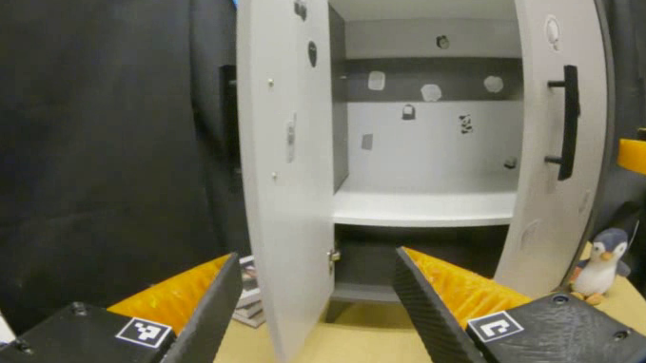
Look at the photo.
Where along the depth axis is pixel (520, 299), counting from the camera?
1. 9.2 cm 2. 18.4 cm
1. 9.2 cm
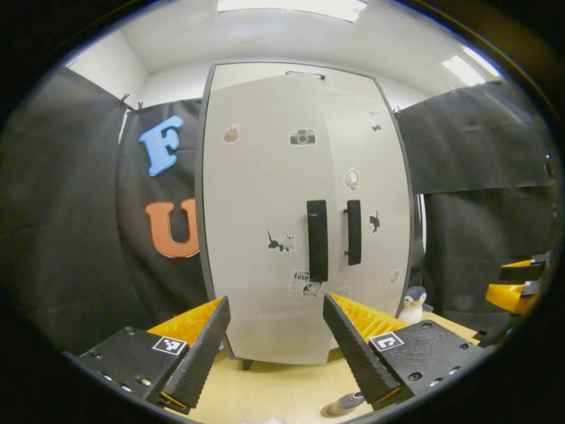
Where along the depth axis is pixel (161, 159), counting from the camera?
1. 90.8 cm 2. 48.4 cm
2. 48.4 cm
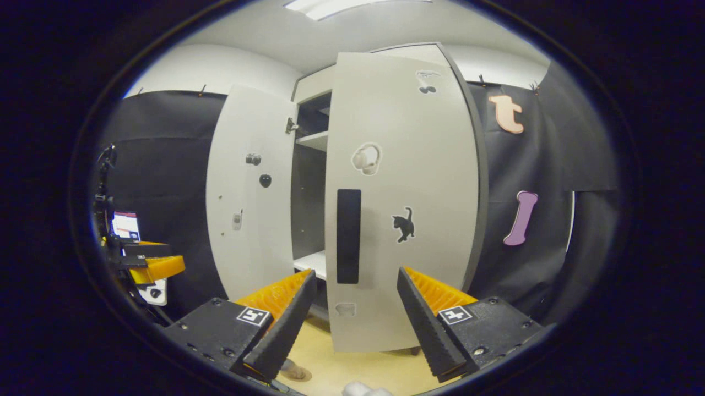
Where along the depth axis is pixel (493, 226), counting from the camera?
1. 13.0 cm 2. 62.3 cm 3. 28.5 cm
2. 62.3 cm
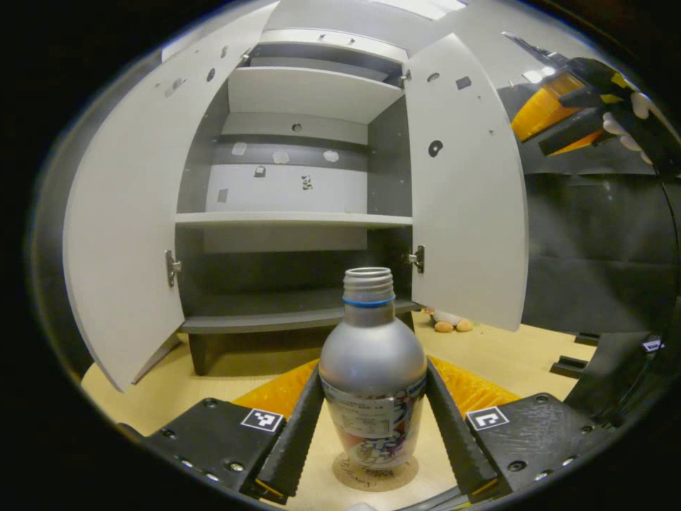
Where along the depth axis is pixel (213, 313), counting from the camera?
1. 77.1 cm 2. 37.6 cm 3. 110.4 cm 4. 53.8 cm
2. 37.6 cm
